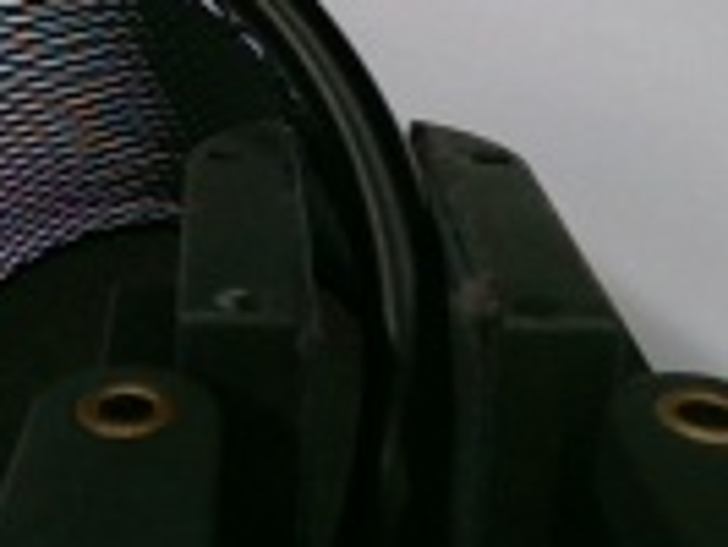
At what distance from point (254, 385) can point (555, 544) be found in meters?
0.022

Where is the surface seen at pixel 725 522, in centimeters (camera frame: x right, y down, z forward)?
(1.8, 1.3, 6.6)

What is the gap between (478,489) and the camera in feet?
0.268

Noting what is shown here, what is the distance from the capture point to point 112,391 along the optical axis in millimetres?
74

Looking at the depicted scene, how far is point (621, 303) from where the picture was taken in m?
0.218

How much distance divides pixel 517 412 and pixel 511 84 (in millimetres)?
160

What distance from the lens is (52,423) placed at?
0.070 meters

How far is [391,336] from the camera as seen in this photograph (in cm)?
9.4

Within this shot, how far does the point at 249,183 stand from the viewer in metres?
0.098

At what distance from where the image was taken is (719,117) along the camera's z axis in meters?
0.230

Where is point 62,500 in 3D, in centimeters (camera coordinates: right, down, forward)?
(-1.6, 1.2, 6.5)

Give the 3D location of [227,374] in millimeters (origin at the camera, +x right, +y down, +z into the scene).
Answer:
(-9, 6, 77)

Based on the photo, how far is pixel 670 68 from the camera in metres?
0.233

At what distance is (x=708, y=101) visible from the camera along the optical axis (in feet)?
0.758
